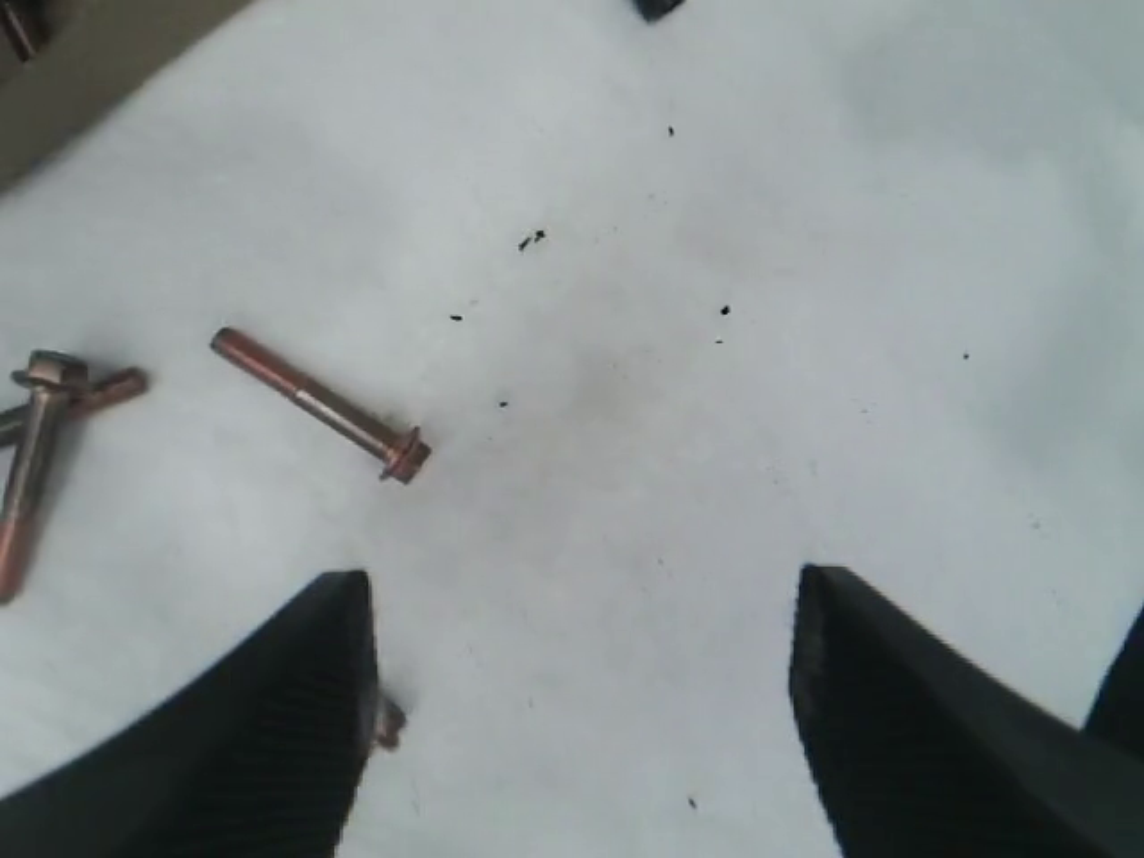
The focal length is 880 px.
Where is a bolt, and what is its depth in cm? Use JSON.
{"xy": [322, 408], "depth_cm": 28.6}
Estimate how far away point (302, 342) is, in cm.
29.3
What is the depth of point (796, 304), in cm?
35.2
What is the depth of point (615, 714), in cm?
32.2
